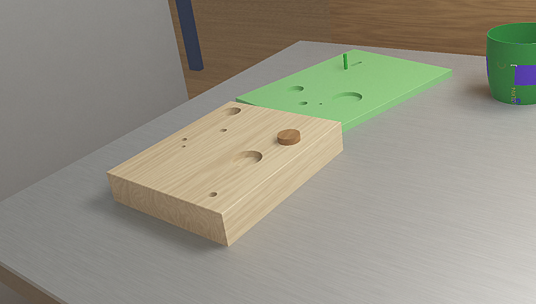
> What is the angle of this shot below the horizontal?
28 deg
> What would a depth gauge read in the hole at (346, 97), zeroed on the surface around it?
0.5cm
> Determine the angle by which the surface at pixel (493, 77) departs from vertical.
9 deg
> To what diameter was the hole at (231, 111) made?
2.2cm
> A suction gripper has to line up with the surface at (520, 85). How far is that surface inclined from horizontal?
81 deg
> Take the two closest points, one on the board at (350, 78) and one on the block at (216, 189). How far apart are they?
1.2cm
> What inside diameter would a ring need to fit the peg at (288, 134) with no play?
2.2cm
